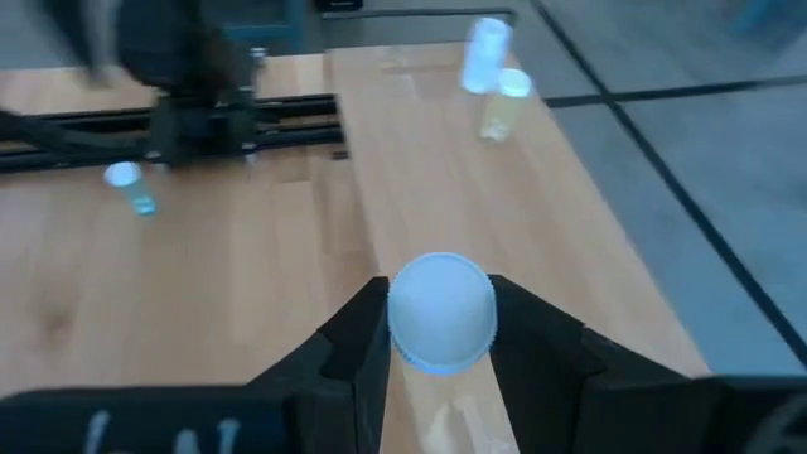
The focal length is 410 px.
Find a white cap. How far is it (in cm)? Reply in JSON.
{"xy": [441, 298], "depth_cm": 9.4}
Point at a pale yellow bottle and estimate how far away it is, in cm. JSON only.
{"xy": [508, 98], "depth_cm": 32.3}
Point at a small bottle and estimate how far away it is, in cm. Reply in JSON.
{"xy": [486, 48], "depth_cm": 36.5}
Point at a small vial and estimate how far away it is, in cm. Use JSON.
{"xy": [121, 175], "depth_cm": 40.8}
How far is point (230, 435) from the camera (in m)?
0.035
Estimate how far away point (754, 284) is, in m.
1.488
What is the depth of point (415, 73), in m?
0.404
